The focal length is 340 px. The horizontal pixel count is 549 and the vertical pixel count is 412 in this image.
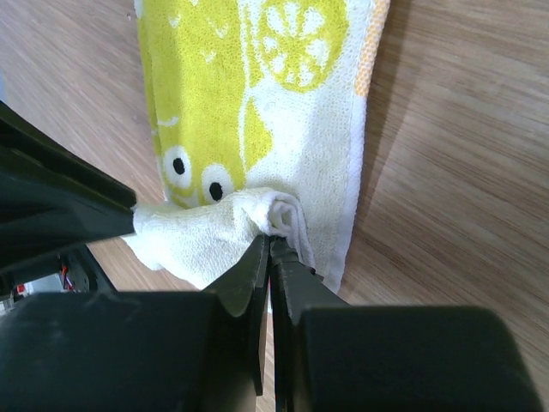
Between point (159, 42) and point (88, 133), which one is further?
point (88, 133)

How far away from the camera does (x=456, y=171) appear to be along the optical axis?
102 millimetres

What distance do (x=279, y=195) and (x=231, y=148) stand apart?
3.6 cm

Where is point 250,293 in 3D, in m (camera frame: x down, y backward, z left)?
(0.022, -0.085, 0.006)

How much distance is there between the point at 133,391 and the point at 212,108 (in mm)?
140

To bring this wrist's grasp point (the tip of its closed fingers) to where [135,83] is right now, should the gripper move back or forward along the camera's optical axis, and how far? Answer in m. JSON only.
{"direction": "forward", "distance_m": 0.075}

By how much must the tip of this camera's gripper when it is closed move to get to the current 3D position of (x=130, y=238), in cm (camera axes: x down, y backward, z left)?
(0.0, -3.3, 7.6)

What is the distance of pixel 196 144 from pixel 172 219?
0.128ft

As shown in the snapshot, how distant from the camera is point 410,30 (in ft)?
0.333

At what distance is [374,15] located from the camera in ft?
0.329

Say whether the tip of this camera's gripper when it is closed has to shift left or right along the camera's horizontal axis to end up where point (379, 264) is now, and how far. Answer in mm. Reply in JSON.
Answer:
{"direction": "right", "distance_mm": 42}

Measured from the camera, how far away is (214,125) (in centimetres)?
15.6

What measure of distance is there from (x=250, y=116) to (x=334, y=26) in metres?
0.048

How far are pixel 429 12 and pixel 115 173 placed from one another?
0.261 metres

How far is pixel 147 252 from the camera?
17.6 centimetres

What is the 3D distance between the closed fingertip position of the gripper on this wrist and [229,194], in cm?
3.3

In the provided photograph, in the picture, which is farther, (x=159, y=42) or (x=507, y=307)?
(x=159, y=42)

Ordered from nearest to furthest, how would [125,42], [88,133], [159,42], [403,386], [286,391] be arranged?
[403,386] → [286,391] → [159,42] → [125,42] → [88,133]

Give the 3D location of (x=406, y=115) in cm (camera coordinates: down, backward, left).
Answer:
(-2.9, -10.8, -4.2)

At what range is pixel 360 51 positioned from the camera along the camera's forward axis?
0.106 m

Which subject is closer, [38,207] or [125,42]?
[38,207]

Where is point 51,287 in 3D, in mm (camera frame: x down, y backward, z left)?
(116, -474, 321)

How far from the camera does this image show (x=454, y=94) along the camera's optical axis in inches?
3.83

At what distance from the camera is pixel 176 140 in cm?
17.9

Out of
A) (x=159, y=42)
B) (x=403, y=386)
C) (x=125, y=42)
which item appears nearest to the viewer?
(x=403, y=386)

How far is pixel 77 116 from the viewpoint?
1.033 ft

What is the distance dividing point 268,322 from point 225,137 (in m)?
0.085
